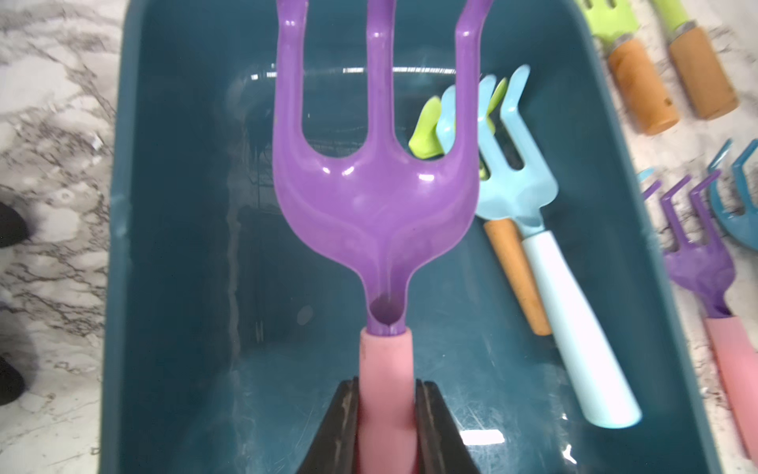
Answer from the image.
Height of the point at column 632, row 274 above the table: 5.7cm.
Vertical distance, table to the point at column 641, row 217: 6.9cm.
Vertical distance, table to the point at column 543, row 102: 3.7cm.
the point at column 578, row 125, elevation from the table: 5.4cm.
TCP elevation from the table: 8.6cm.
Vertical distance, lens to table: 18.9cm.
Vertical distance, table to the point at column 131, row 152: 7.4cm.
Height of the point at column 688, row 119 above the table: 0.0cm.
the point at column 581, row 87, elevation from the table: 6.2cm.
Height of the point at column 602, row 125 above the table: 6.6cm.
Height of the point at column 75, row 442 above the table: 0.0cm.
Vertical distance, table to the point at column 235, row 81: 1.8cm.
